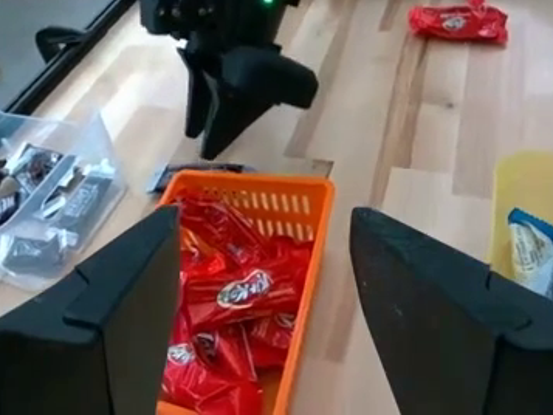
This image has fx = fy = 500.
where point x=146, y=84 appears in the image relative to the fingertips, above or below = Above.
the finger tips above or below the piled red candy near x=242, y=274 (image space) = Above.
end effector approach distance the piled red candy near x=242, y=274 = 15.1 cm.
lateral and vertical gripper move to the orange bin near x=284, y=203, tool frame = 3.0 cm to the right and 9.6 cm down.
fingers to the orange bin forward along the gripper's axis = 19.9 cm.
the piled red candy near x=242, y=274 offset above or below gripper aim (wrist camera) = 11.7 cm down.
